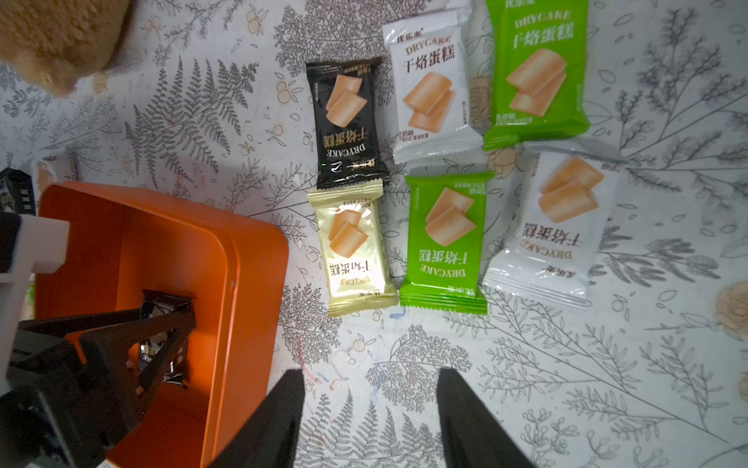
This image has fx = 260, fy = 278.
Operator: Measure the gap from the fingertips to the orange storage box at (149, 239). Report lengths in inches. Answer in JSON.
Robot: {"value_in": 10.3}
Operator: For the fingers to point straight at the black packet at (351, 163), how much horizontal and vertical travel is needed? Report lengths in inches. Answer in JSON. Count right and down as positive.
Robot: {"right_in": -0.5, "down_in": -1.9}
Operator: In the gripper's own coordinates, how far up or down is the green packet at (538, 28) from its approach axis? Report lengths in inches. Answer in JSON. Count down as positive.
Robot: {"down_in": -4.6}
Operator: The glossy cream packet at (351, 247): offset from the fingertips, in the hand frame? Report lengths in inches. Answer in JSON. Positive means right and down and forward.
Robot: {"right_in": -0.5, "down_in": -0.1, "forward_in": 3.6}
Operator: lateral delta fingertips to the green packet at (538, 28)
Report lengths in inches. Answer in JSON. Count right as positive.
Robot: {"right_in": 3.5}
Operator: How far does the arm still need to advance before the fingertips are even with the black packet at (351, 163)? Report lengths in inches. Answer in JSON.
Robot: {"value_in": 4.4}
